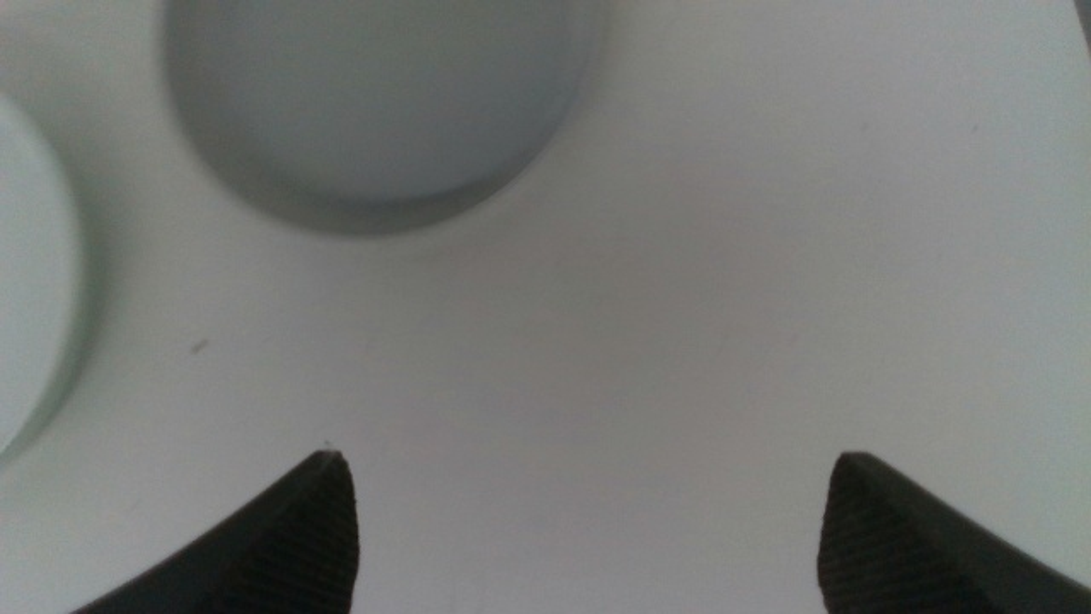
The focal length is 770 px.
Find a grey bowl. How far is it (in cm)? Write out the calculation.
Pixel: (384, 103)
Endpoints: (178, 117), (566, 117)
Size in the image = 566 − 178 = 388 px
Real size ≈ 17.0 cm
Distance from the camera = focal length × real size / size in the image = 770 × 17.0 / 388 = 33.7 cm
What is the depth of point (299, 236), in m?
0.322
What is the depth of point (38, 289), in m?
0.330
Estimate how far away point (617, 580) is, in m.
0.285
